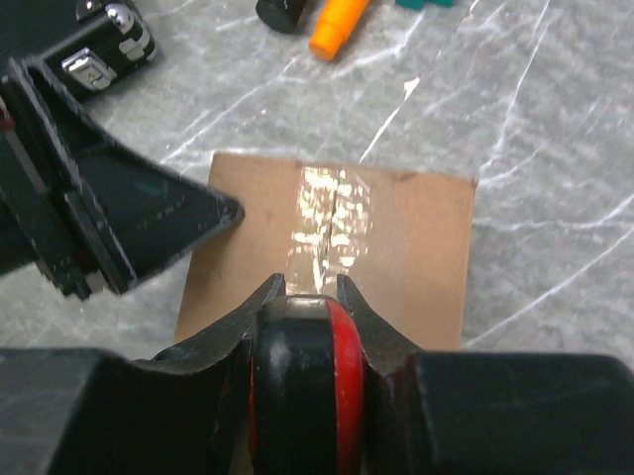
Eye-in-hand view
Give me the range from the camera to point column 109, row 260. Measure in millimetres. 162 millimetres.
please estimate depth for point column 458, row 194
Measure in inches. 8.8 inches.
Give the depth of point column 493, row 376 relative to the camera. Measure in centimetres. 3.2 centimetres.
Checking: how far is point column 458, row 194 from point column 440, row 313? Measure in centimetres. 6.8 centimetres.
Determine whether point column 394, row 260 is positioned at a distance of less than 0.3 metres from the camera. Yep.
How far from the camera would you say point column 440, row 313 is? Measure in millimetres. 214 millimetres.
